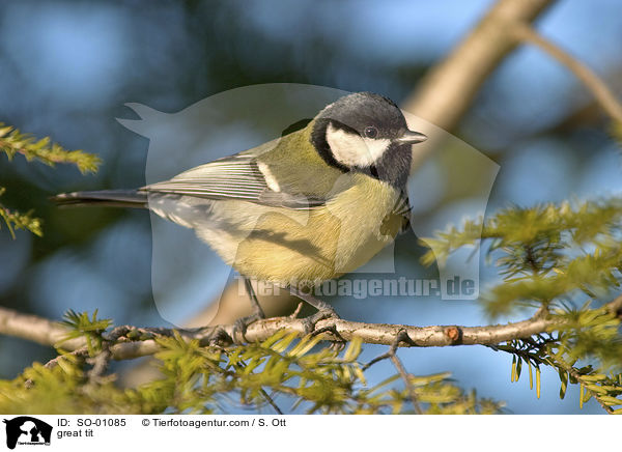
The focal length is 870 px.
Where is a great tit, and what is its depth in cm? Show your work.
Location: (293, 198)
Edge pixels: (57, 201), (408, 170)
Apparent size = √((408 − 57)² + (201 − 170)²) = 352 px
True size ≈ 12.3 cm
Depth = focal length × true size ÷ apparent size = 870 × 12.3 ÷ 352 = 30.4 cm
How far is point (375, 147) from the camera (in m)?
0.310
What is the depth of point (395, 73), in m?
0.351
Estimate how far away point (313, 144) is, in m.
0.321
